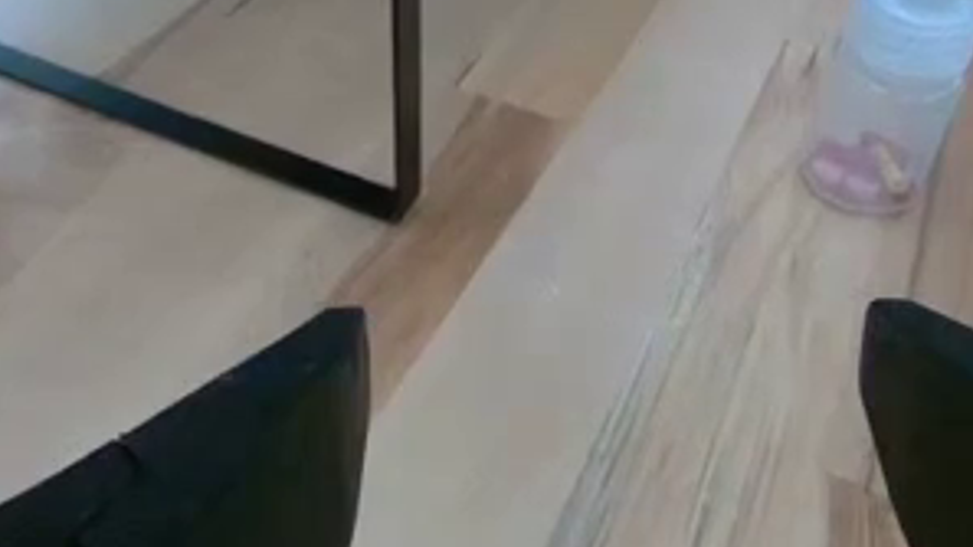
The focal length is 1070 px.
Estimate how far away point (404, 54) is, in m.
0.246
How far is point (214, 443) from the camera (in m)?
0.074
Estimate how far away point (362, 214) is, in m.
0.274
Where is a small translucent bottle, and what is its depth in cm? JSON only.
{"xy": [918, 8], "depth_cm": 25.7}
